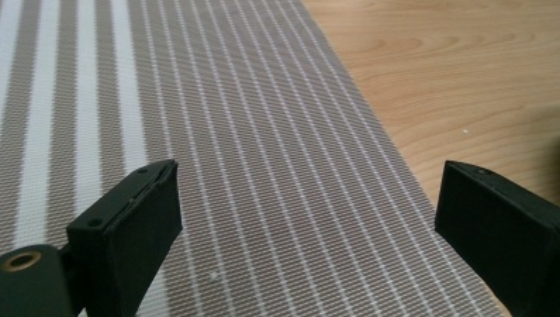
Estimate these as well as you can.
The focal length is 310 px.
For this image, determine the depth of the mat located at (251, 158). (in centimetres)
Approximately 17.5 centimetres.

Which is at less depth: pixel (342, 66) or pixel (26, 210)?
Pixel (26, 210), I think.

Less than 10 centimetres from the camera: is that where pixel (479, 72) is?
No.

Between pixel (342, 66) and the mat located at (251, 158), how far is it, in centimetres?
Looks like 11.8 centimetres.

